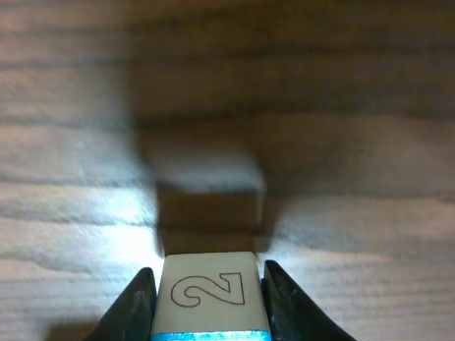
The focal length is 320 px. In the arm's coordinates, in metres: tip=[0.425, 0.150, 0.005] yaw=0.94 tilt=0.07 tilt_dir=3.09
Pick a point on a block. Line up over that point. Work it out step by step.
Block: pixel (209, 317)
Where the gripper would land: (200, 292)
Error right in the picture ~ 0.003 m
Error up in the picture ~ 0.005 m (measured parallel to the ground, though from here the point appears below the landing spot)
Picture right, in the arm's axes = (cos(yaw), sin(yaw)) = (cos(0.94), sin(0.94)) = (0.590, 0.808)
Picture up, in the arm's axes = (-sin(yaw), cos(yaw)) = (-0.808, 0.590)
Move = error right * picture right + error up * picture up = 0.003 * (0.590, 0.808) + 0.005 * (-0.808, 0.590) = (-0.002, 0.005) m
Goal = tip + move = (0.425, 0.150) + (-0.002, 0.005) = (0.423, 0.155) m
Length of the move = sqrt((-0.002)**2 + 0.005**2) = 0.005 m
Lined up before moving (within 0.02 m)? 0.005 < 0.02, so yes
